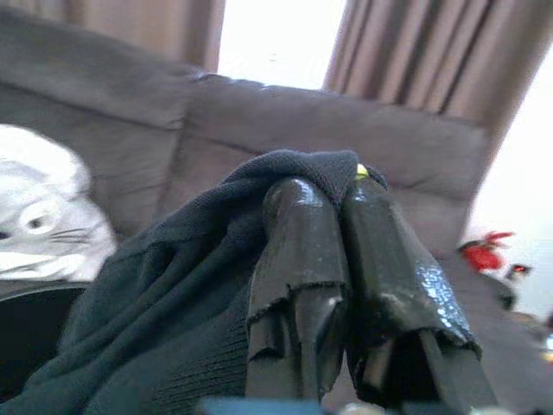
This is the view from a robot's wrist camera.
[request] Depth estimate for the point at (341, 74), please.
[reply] About 44.4 in.
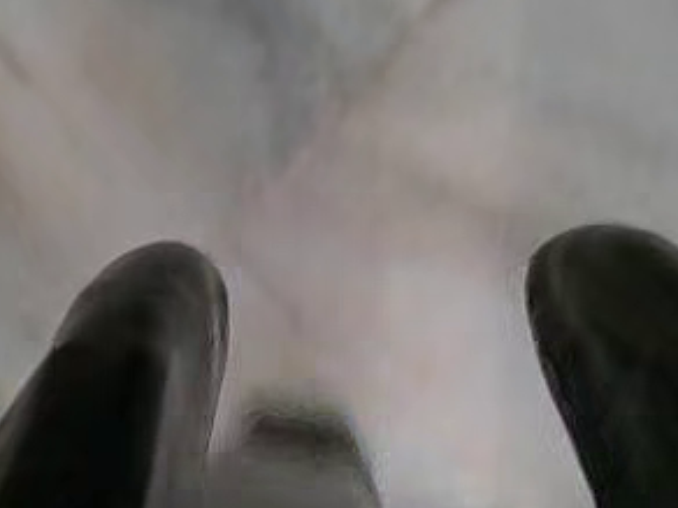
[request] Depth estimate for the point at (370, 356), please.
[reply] About 25.3 in.
